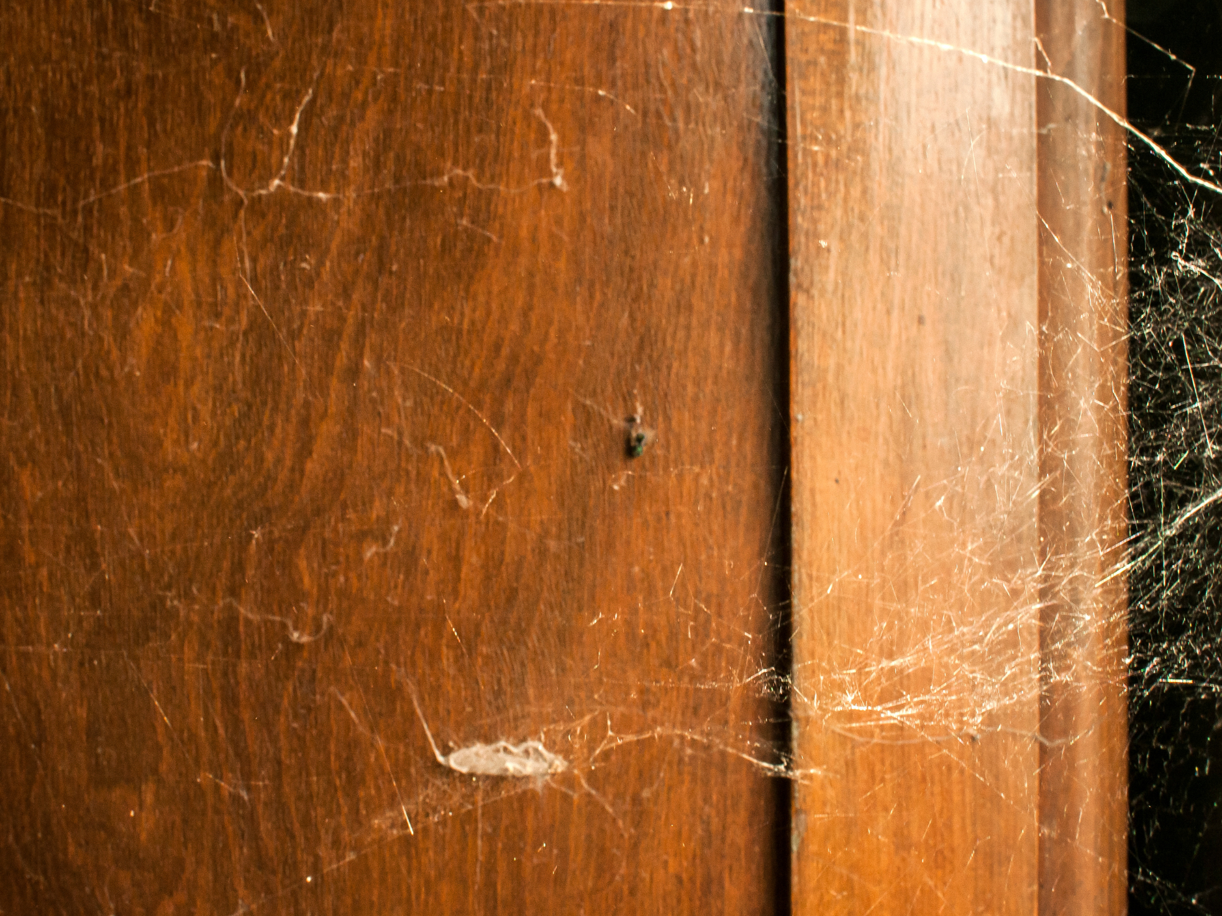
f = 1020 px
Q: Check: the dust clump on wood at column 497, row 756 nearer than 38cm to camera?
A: Yes.
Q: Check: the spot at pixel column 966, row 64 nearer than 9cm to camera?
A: No.
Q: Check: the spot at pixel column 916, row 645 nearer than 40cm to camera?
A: Yes.
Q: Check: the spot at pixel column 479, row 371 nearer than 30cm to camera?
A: Yes.
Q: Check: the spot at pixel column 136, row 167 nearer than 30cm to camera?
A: Yes.
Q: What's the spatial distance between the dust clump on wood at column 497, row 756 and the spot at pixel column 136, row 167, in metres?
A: 0.132m.
